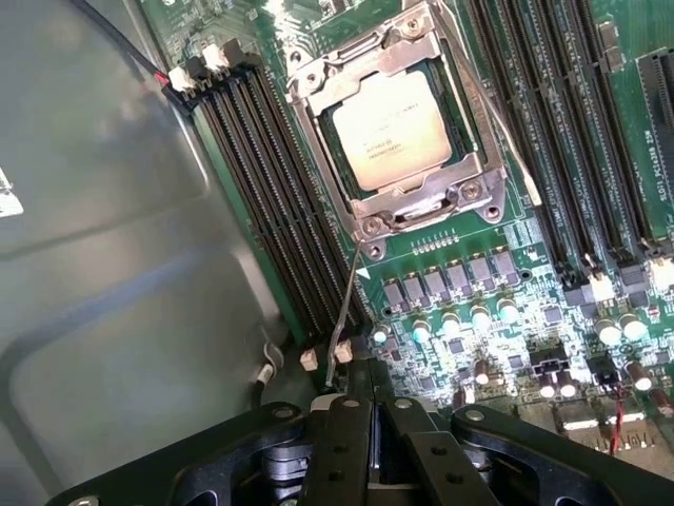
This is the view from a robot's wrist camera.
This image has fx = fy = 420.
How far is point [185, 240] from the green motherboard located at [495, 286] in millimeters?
Approx. 141 mm.
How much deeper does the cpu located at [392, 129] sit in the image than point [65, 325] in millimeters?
Approx. 48 mm.
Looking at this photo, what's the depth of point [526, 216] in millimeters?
Approx. 176 mm.
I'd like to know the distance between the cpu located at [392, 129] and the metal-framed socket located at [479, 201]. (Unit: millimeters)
Approx. 48 mm.
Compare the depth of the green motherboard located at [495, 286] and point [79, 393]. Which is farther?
The green motherboard located at [495, 286].
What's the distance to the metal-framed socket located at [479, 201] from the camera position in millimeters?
Approx. 175 mm.
